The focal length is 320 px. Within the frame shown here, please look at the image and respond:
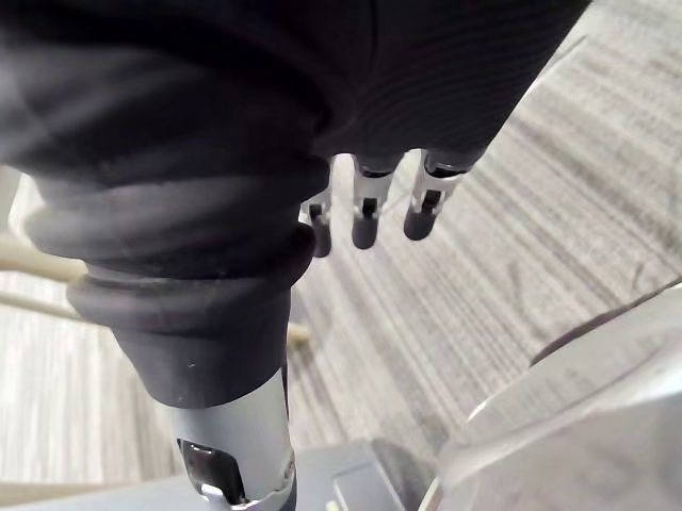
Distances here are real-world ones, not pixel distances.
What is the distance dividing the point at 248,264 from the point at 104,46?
0.037 meters

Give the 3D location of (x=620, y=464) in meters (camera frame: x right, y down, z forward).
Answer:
(0.158, 0.107, 0.174)

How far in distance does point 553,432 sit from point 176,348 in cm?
23.0

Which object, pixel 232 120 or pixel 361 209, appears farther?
pixel 361 209

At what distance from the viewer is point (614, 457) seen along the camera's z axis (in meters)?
0.176

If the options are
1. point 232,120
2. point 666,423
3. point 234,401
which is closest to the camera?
point 232,120

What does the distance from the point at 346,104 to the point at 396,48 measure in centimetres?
1.3

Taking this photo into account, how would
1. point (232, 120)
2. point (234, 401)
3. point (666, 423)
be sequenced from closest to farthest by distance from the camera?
point (232, 120), point (234, 401), point (666, 423)

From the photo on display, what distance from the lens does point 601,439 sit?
0.181 meters

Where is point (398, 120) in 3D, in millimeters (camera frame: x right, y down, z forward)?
(16, -36, 77)

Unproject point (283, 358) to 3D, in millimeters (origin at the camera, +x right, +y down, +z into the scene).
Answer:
(-14, 25, 89)

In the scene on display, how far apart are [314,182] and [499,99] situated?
5.1 centimetres

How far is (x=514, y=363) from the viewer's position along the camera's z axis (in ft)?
1.223

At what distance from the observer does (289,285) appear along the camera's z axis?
0.069 meters

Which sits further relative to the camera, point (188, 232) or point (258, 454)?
point (258, 454)

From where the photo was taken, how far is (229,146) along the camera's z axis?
0.048 metres

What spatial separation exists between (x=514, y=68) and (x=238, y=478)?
4.64 inches

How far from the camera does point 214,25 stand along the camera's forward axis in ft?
0.129

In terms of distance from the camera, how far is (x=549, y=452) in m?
0.196

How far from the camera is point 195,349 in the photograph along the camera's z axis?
6.4cm

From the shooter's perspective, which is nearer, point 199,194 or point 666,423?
point 199,194

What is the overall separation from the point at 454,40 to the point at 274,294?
57mm

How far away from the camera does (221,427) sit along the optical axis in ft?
0.246
